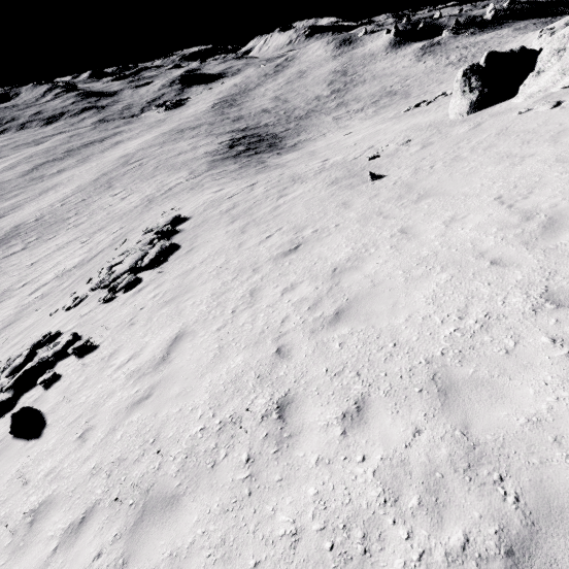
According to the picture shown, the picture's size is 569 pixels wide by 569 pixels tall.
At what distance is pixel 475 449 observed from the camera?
3563mm

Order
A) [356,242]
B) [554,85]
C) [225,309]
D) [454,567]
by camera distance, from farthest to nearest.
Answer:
1. [554,85]
2. [356,242]
3. [225,309]
4. [454,567]

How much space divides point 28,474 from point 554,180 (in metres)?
12.6

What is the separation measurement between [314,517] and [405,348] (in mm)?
2681

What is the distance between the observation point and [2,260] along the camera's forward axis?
96.4ft

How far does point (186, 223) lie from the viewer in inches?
744

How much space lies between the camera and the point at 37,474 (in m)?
5.81

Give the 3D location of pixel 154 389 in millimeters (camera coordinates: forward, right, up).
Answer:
(6576, -2663, -2126)

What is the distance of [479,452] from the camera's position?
3533mm

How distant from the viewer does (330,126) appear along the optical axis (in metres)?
47.9

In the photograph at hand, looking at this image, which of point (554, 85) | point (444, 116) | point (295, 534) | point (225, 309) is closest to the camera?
point (295, 534)

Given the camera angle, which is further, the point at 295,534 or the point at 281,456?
the point at 281,456

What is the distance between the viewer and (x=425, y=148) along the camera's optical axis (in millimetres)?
15382

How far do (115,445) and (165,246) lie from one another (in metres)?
10.8

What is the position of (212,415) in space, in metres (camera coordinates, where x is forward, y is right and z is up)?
(5.28, -1.17, -2.13)

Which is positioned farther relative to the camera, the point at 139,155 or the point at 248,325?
the point at 139,155

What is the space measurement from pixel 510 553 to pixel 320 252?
7360 millimetres

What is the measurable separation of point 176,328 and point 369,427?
19.2ft

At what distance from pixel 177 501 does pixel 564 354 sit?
5.13 meters

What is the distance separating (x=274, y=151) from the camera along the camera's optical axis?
37889 millimetres

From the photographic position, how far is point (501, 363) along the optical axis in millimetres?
4345

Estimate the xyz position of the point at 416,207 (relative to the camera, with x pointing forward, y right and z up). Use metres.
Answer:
(9.66, 3.77, 2.20)

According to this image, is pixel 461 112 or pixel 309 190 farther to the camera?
pixel 461 112
